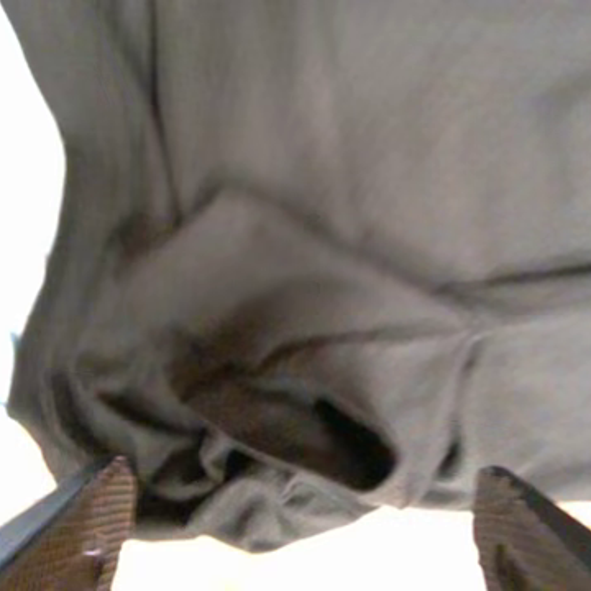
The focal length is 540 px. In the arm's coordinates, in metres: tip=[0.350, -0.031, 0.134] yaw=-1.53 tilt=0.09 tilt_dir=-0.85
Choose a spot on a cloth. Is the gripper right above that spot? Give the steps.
Cloth: at (468, 164)
Spot straight below the gripper: (281, 246)
Offset right in the picture ≈ 0.075 m
Offset up in the picture ≈ 0.034 m
Picture right, in the arm's axes = (cos(yaw), sin(yaw)) = (cos(-1.53), sin(-1.53)) = (0.041, -0.999)
Picture up, in the arm's axes = (-sin(yaw), cos(yaw)) = (0.999, 0.041)
Move = offset right × picture right + offset up × picture up = 0.075 × (0.041, -0.999) + 0.034 × (0.999, 0.041) = (0.037, -0.074) m
New position = tip + move = (0.350, -0.031) + (0.037, -0.074) = (0.387, -0.105) m
Length of the move = √(0.037² + (-0.074)²) = 0.083 m
Lined up (within 0.02 m)? 0.083 ≥ 0.02, so no
